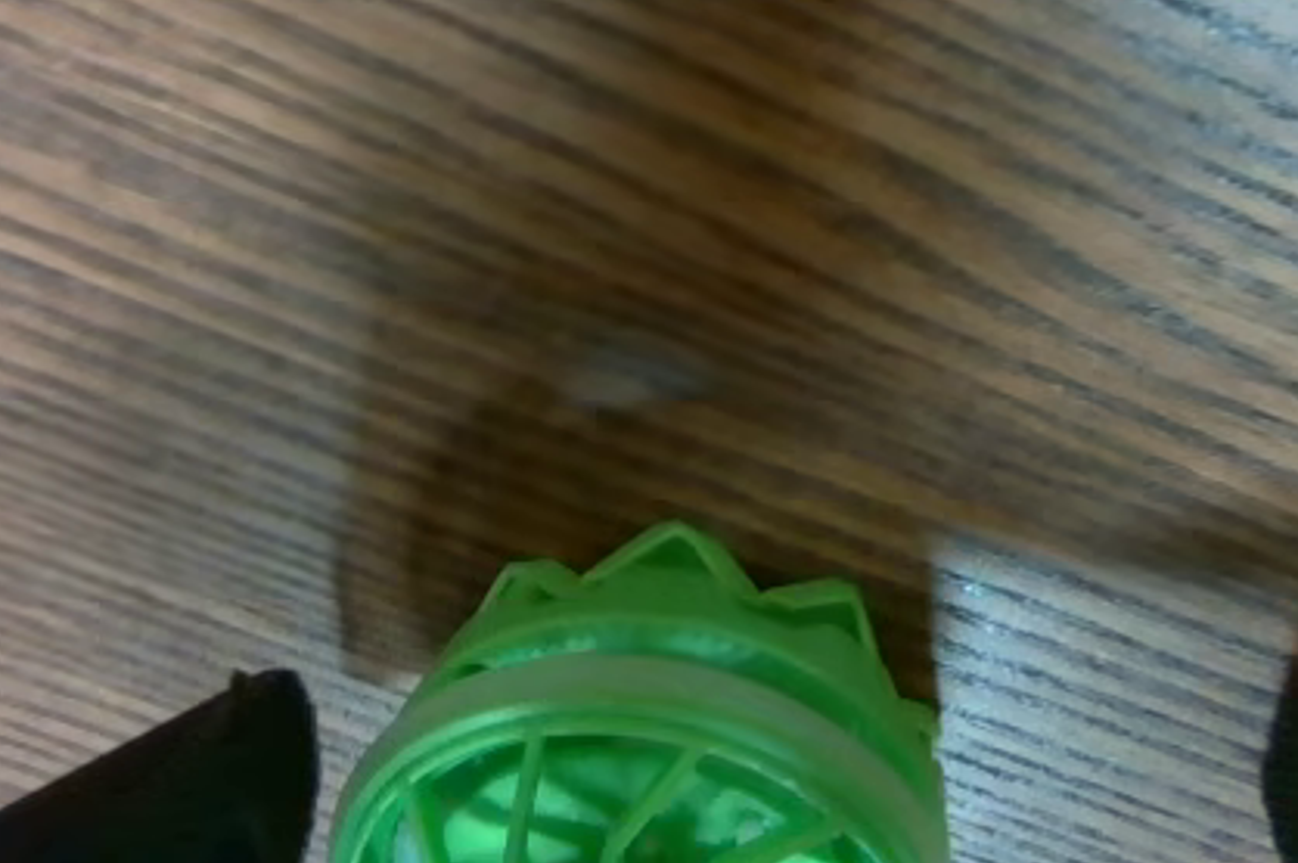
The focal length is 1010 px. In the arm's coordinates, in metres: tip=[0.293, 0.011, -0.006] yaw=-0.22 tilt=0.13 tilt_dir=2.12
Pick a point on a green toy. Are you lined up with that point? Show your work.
Green toy: pixel (647, 762)
Where the gripper would land: (789, 723)
Gap right in the picture ≈ -0.008 m
Gap up in the picture ≈ 0.010 m (as if seen from straight overhead; perspective puts the point's pixel below the landing spot)
Picture right, in the arm's axes = (cos(yaw), sin(yaw)) = (cos(-0.22), sin(-0.22)) = (0.976, -0.218)
Picture up, in the arm's axes = (-sin(yaw), cos(yaw)) = (0.218, 0.976)
Move = gap right × picture right + gap up × picture up = -0.008 × (0.976, -0.218) + 0.010 × (0.218, 0.976) = (-0.006, 0.012) m
Target = tip + move = (0.293, 0.011) + (-0.006, 0.012) = (0.287, 0.023) m
Length of the move = √((-0.006)² + 0.012²) = 0.013 m
Lined up (within 0.02 m)? 0.013 < 0.02, so yes
